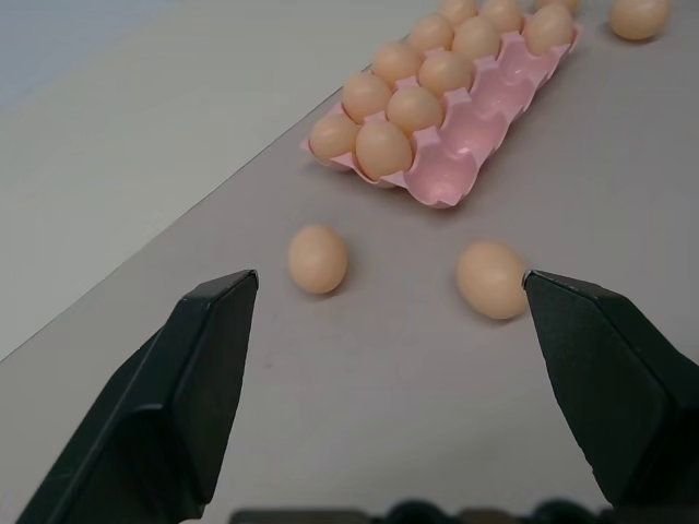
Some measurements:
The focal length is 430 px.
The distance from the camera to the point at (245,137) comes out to forty-one centimetres.
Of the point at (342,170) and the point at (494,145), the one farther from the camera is the point at (342,170).
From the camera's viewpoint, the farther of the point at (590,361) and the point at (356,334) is the point at (356,334).
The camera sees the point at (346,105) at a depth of thirty-five centimetres.
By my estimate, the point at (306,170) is thirty-six centimetres from the camera.
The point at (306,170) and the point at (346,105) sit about six centimetres from each other.
